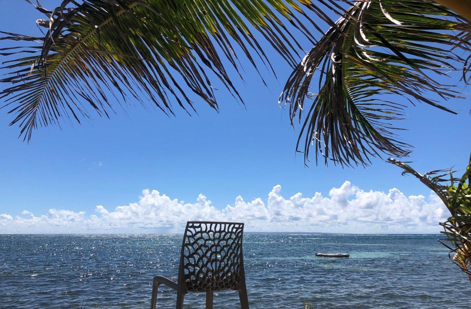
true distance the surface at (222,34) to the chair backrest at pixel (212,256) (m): 1.5
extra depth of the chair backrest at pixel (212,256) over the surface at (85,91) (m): 0.6
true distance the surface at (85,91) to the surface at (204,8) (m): 0.8
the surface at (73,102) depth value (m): 2.3
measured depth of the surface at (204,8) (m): 2.1
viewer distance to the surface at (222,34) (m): 2.1
